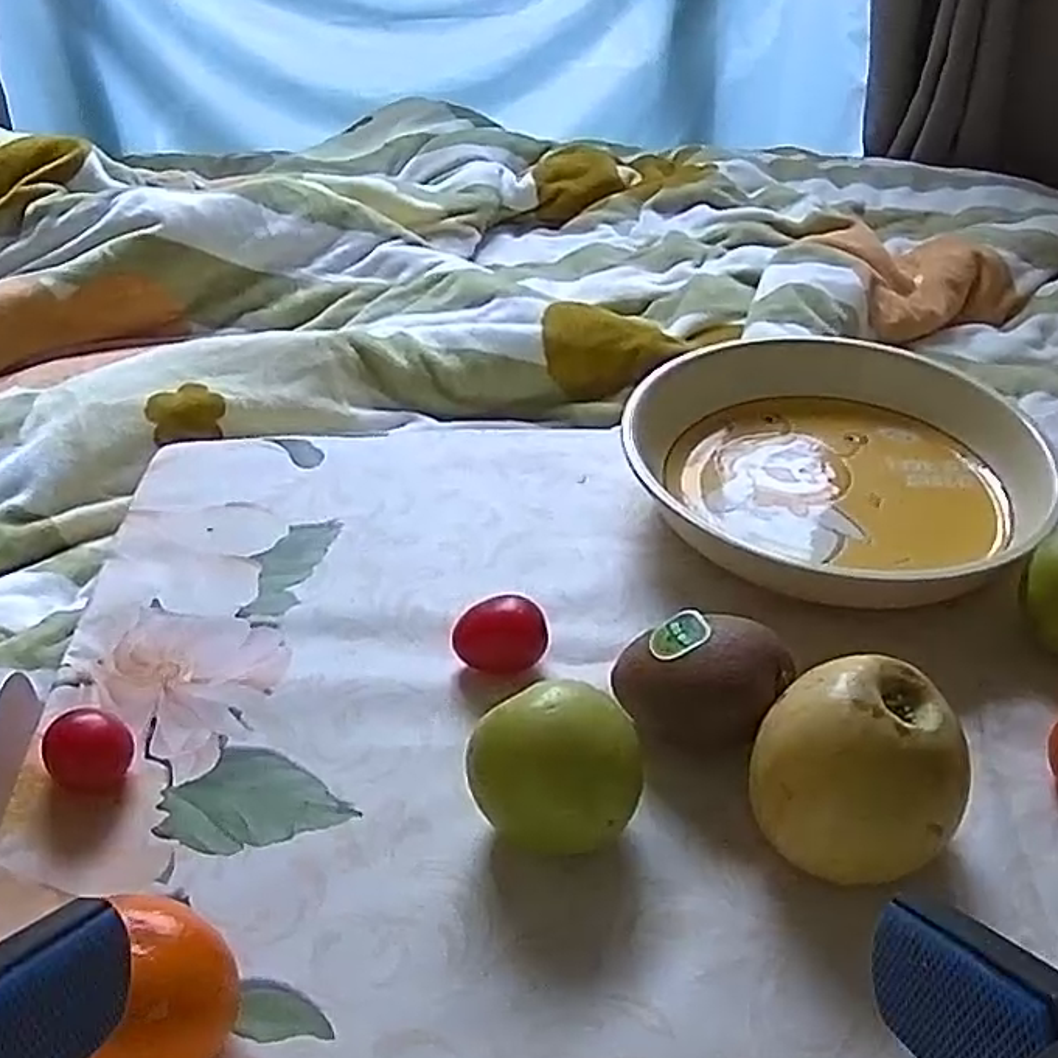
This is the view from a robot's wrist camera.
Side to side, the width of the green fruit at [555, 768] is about 53 millimeters.
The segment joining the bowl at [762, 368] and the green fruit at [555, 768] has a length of 296 millimeters.
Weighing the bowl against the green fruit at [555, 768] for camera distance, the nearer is the green fruit.
